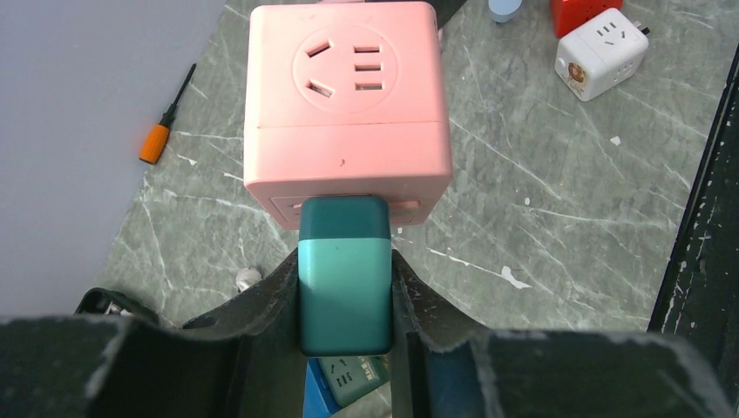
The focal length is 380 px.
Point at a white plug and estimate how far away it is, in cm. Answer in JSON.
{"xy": [601, 50], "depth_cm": 35.4}
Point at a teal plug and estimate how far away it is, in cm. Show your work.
Location: (345, 247)
Endpoints: (345, 197), (345, 354)
Size in the image = 354 - 197 = 157 px
Physical size ≈ 4.4 cm
Depth = focal length × physical size / size in the image = 380 × 4.4 / 157 = 10.6 cm
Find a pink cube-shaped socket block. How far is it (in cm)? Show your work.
Location: (347, 119)
Endpoints: (244, 118), (447, 111)
Size in the image = √((447 - 244)² + (118 - 111)²) = 203 px
Physical size ≈ 5.7 cm
Depth = focal length × physical size / size in the image = 380 × 5.7 / 203 = 10.7 cm
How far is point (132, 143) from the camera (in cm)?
59.1
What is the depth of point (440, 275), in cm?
41.4
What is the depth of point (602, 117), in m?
0.39
